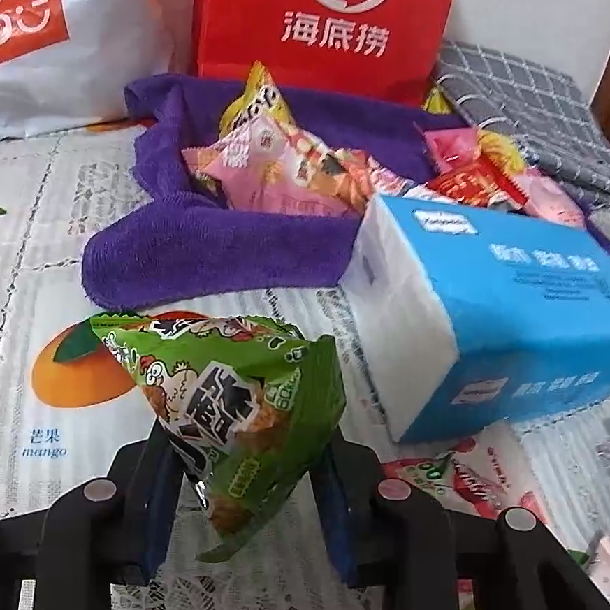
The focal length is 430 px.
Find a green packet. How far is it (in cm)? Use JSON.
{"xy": [246, 399], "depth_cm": 8.4}
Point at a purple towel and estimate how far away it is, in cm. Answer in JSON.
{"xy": [180, 247], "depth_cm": 17.6}
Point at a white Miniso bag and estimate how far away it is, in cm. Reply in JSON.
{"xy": [9, 11], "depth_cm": 21.7}
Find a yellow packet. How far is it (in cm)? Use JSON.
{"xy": [261, 96], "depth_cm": 23.7}
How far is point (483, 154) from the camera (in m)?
0.26
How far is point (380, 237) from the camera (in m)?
0.17
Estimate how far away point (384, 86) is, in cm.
34.9
